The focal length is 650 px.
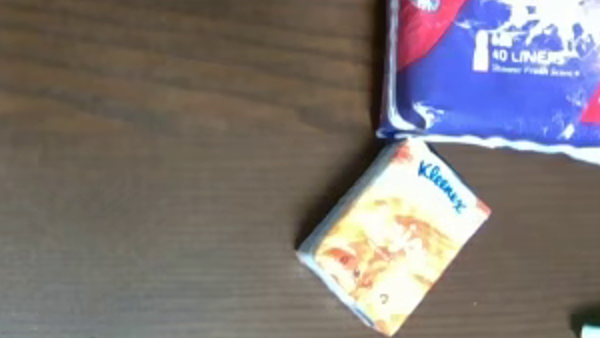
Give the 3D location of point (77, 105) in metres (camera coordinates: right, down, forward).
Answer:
(-0.100, -0.029, 0.281)

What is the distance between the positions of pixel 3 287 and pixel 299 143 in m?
0.15

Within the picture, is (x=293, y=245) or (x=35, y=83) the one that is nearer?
(x=35, y=83)

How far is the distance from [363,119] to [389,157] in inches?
1.23

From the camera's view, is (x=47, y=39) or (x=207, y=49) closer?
(x=47, y=39)

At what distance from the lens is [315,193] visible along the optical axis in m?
0.32

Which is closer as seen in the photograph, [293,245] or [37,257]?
[37,257]

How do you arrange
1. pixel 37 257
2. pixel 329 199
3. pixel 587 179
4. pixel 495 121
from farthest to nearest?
pixel 587 179, pixel 329 199, pixel 495 121, pixel 37 257

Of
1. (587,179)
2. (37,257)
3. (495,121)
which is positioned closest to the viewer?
(37,257)

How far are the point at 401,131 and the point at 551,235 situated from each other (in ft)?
0.36

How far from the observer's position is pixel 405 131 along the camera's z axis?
0.973 feet

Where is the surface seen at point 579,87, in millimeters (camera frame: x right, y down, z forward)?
(115, -35, 299)

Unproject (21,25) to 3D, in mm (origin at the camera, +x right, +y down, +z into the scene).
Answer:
(-125, -65, 275)

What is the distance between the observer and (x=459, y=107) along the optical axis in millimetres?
286

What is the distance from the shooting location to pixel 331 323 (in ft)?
1.03

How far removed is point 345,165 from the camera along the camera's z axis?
12.70 inches

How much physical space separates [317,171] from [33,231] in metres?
0.14

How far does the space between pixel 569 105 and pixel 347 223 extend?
10.5 centimetres

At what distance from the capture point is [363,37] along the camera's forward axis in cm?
33.1

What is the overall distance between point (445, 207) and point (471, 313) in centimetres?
6.6

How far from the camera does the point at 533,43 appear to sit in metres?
0.29

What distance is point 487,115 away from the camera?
28.9cm

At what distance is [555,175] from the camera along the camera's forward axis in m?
0.36
